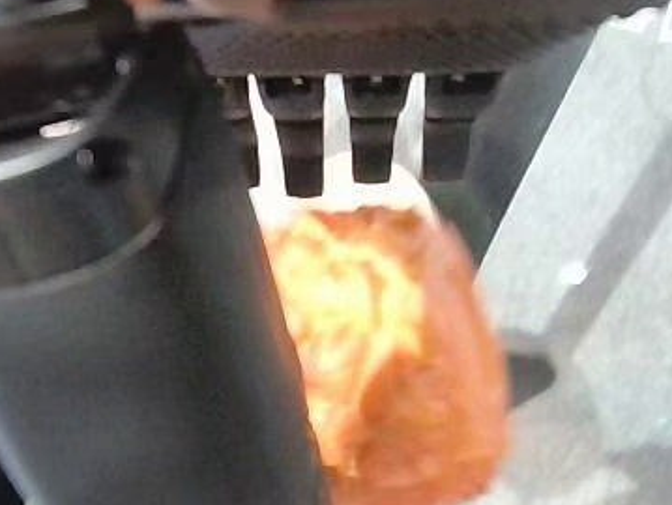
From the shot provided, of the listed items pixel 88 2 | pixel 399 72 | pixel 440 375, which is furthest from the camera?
pixel 440 375

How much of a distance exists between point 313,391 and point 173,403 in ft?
0.21

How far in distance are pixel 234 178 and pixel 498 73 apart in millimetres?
71

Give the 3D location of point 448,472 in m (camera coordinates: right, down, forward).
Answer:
(0.026, 0.051, 0.136)

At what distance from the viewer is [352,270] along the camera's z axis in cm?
14.0

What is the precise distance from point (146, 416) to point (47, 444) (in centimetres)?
1.2

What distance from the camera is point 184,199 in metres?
0.06

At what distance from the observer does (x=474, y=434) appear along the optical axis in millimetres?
138

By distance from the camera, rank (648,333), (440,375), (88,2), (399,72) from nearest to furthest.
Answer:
1. (88,2)
2. (399,72)
3. (440,375)
4. (648,333)

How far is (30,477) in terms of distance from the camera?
0.231 ft

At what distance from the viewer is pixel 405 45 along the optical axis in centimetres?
7.3

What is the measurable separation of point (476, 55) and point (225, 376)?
5.3cm

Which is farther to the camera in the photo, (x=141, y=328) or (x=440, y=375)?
(x=440, y=375)

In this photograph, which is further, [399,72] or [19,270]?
[399,72]

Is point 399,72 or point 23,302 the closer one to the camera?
point 23,302

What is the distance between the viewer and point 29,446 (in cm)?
6.7

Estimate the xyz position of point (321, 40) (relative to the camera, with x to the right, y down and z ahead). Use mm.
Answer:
(-2, -28, 72)

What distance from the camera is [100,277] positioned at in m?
0.06

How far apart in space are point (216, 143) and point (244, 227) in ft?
0.04

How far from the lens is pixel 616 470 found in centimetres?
63.9

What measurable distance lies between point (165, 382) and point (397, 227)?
0.298ft

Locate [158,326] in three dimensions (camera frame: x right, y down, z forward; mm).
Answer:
(-20, 8, 62)

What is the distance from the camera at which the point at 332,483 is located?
12.1cm
